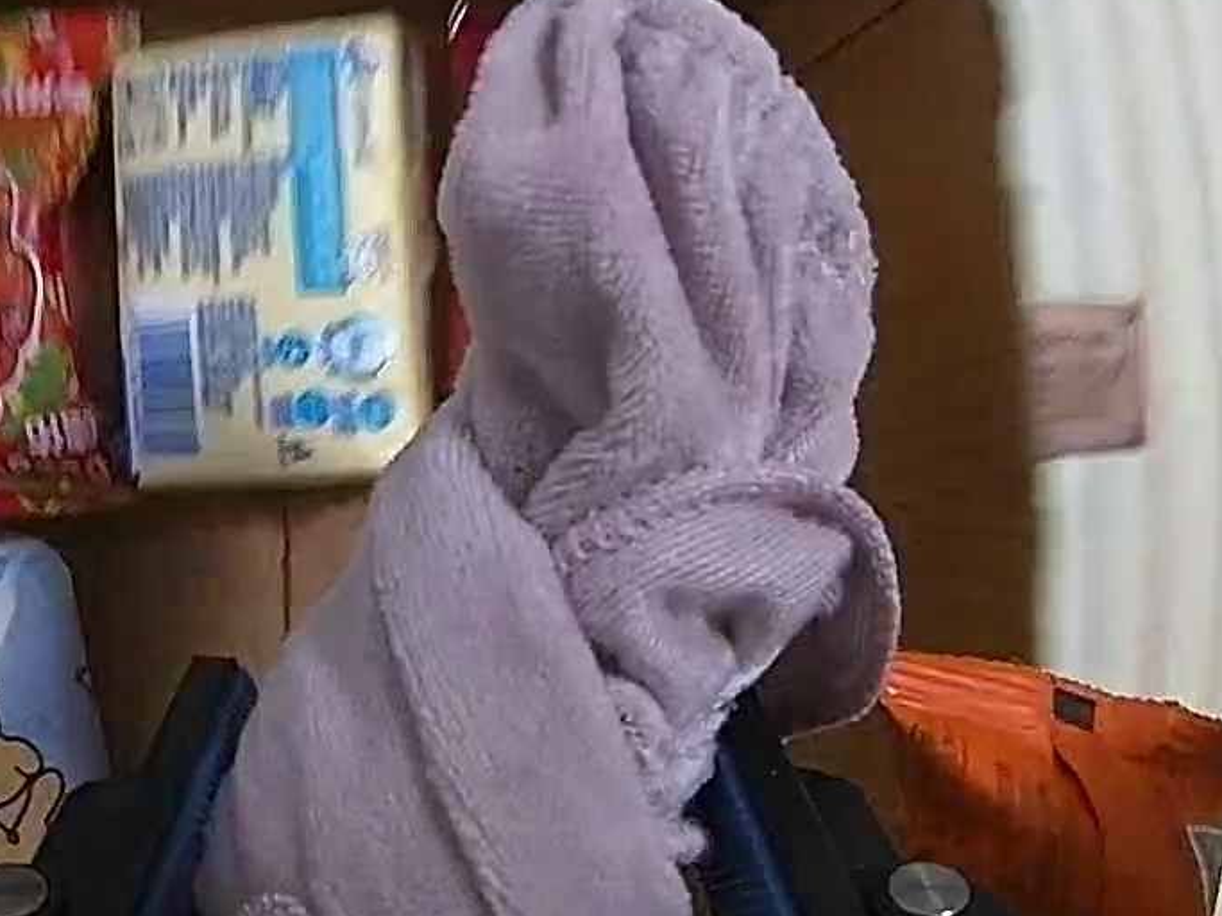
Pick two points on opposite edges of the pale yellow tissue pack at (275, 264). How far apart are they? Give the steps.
Physical size ≈ 9.5 cm
Opposite edges: (267, 29), (284, 481)
Apparent size = √((284 − 267)² + (481 − 29)²) = 452 px
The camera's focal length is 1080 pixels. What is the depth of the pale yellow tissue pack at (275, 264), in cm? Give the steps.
Distance = focal length × physical size ÷ apparent size = 1080 × 9.5 ÷ 452 = 22.7 cm
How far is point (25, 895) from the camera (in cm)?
7.2
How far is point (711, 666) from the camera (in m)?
0.09
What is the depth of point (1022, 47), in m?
0.32
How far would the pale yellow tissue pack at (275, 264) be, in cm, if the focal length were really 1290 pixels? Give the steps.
Distance = focal length × physical size ÷ apparent size = 1290 × 9.5 ÷ 452 = 27.1 cm
